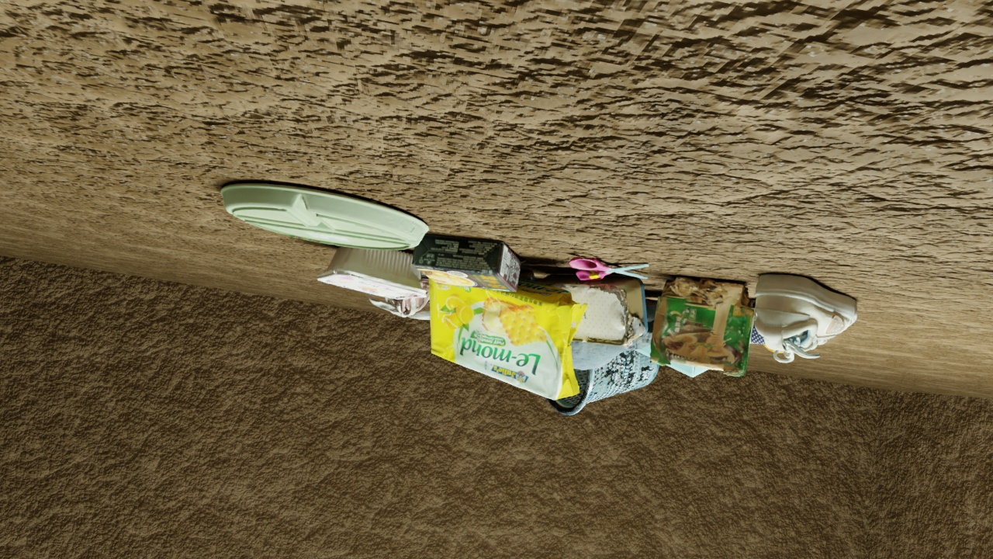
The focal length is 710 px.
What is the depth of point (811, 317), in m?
0.83
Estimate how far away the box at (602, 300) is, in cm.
99.9
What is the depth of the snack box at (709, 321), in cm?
93.2
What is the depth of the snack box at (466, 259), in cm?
91.0
